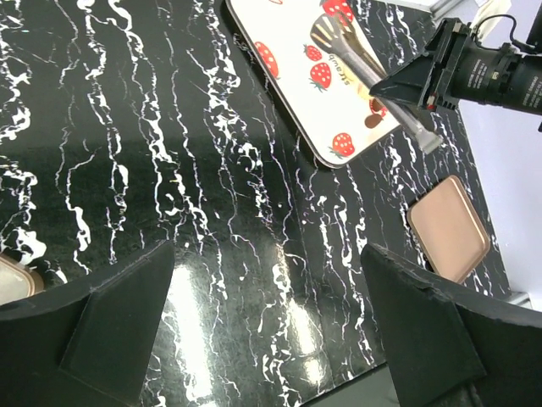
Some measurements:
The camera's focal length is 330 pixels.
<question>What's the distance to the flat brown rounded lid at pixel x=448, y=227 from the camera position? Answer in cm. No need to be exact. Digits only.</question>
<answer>68</answer>
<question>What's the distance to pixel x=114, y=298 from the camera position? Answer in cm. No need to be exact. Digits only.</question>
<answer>9</answer>
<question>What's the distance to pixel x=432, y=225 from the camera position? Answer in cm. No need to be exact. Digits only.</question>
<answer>66</answer>
